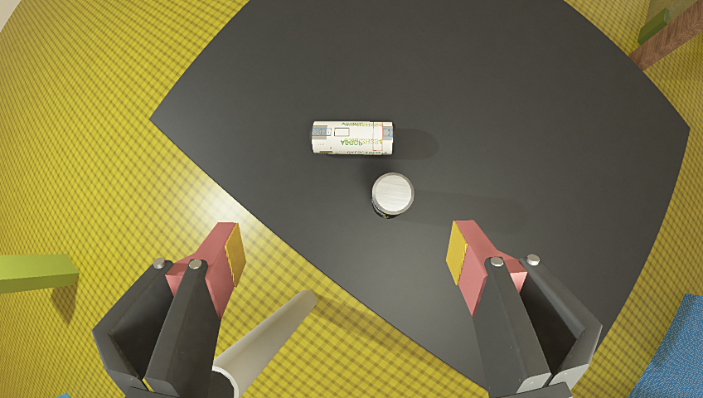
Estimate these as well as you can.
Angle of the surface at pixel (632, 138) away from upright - 90 degrees
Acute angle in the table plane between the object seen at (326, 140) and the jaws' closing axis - 2 degrees
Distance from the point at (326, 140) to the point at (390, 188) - 0.152 meters
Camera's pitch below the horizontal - 83 degrees
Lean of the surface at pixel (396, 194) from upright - 90 degrees
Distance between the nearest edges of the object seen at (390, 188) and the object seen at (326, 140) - 0.048 meters
